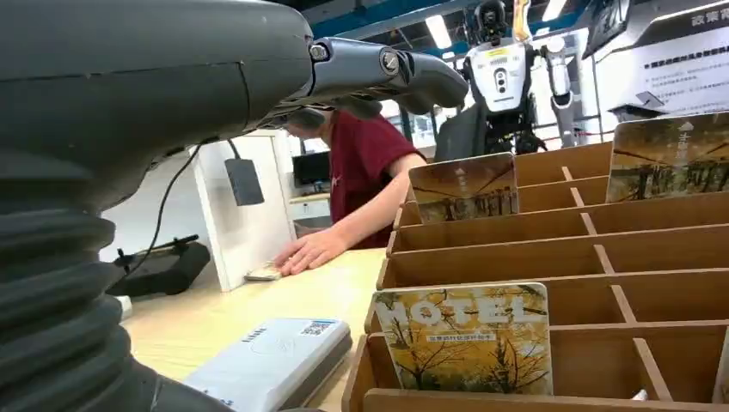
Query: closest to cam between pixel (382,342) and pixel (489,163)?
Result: Pixel (382,342).
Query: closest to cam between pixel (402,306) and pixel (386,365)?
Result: Pixel (402,306).
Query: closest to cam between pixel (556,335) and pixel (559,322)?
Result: Pixel (556,335).
